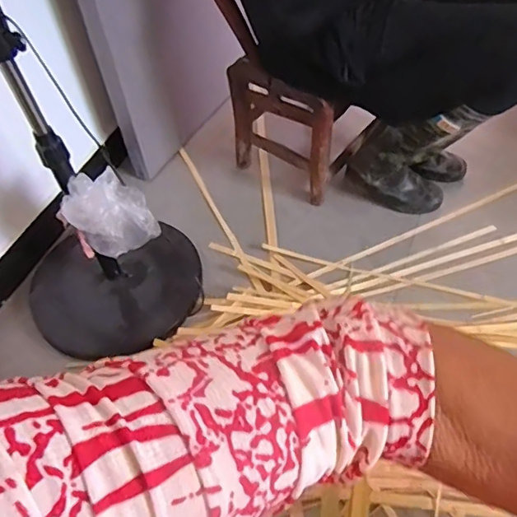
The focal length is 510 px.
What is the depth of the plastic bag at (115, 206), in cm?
93.7
